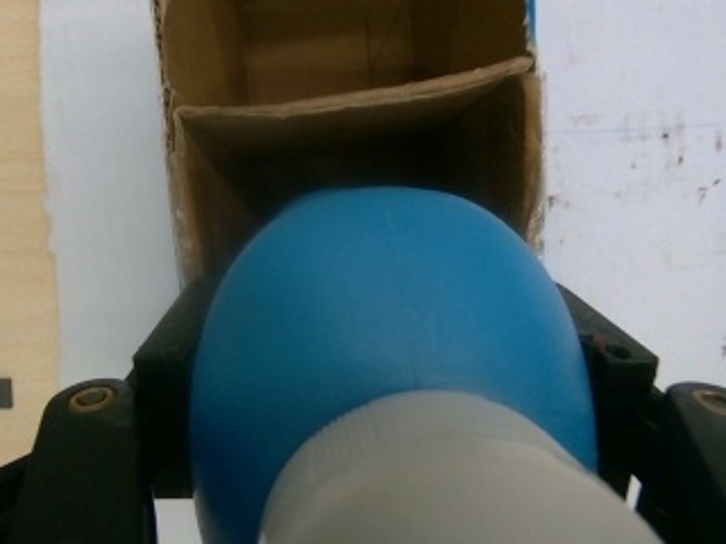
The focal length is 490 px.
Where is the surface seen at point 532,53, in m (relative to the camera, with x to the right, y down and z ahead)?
(0.044, -0.058, 0.133)

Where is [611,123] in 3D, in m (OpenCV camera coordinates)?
(0.146, -0.088, 0.302)

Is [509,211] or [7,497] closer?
[7,497]

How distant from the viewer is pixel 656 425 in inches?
2.98

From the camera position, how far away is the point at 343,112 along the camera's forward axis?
0.445 feet

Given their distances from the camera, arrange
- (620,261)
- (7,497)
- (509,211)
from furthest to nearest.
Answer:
(620,261) > (509,211) > (7,497)

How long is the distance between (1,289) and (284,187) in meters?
0.200

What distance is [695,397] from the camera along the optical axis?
7.3 cm

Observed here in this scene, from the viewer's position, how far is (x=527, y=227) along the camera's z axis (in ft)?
0.456

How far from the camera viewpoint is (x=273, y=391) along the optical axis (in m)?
0.067

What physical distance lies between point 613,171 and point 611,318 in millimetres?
89

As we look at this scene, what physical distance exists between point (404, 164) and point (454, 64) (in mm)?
89

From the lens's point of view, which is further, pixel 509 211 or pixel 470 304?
pixel 509 211

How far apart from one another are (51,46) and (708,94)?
0.393 metres

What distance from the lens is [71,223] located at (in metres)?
0.294

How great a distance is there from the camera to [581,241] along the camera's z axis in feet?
1.012

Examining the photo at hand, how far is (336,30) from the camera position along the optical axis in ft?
0.926

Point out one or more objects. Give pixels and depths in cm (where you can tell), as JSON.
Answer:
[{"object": "white cap", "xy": [443, 477]}, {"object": "cardboard divider", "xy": [352, 100], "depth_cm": 13.0}]
